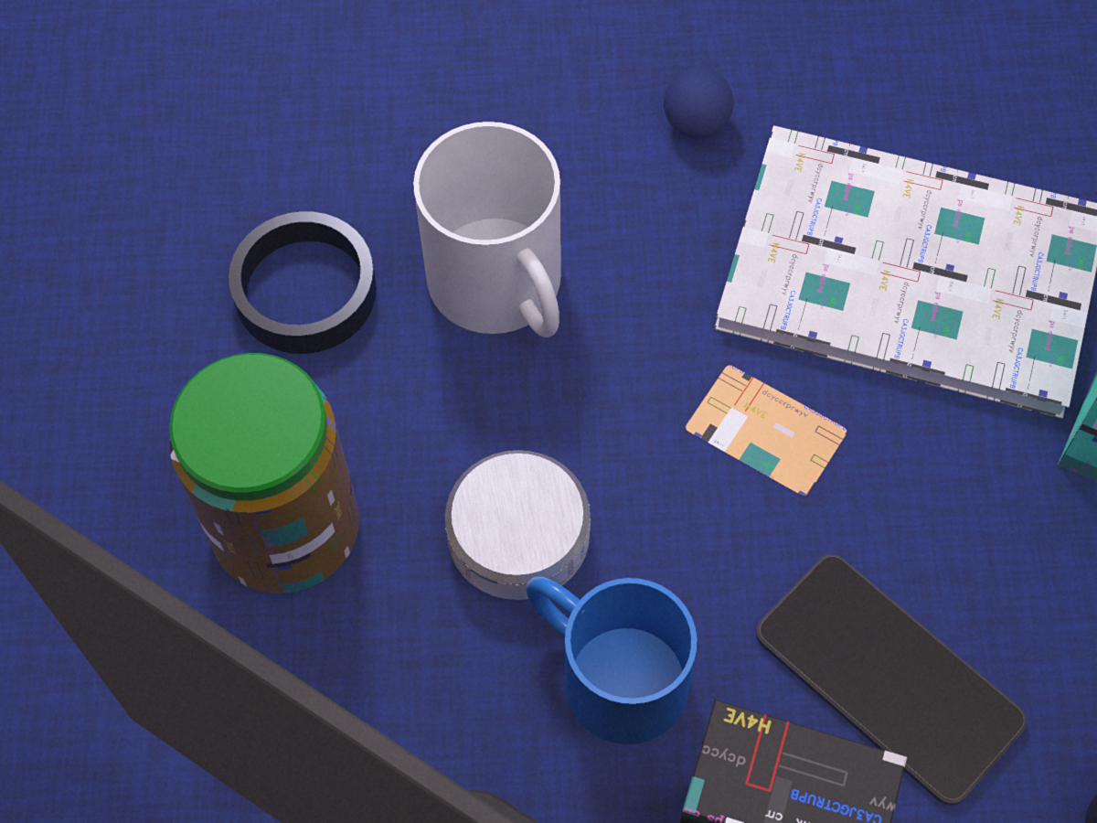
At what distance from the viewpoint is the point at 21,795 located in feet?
3.339

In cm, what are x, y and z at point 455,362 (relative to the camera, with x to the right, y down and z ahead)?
(-5.9, -3.1, 113.8)

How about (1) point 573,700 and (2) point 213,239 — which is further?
(2) point 213,239

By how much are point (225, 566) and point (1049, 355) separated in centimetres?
51.8

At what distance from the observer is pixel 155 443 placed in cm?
111.5

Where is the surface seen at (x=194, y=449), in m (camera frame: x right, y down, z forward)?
(-0.187, 0.020, 0.951)

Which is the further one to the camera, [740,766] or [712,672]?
[712,672]

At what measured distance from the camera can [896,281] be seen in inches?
44.95

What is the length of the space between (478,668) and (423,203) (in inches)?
11.17

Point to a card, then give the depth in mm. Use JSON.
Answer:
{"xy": [766, 430], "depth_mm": 1113}

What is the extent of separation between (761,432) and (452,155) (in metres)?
0.255

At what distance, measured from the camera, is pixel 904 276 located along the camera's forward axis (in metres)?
1.143

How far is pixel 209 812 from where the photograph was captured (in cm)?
101.2

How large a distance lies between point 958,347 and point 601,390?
22.3cm

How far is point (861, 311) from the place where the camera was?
44.58 inches

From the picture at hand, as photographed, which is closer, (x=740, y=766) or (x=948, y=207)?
(x=740, y=766)

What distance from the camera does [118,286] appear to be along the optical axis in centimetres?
116.5

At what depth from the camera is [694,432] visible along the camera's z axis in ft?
3.652
